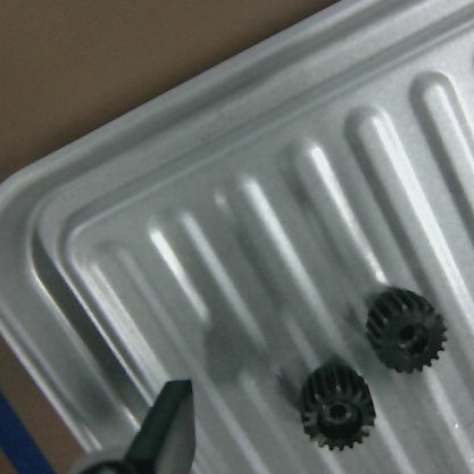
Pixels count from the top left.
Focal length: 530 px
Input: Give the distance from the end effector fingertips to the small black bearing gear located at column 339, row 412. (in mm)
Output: Around 6 millimetres to the small black bearing gear located at column 339, row 412.
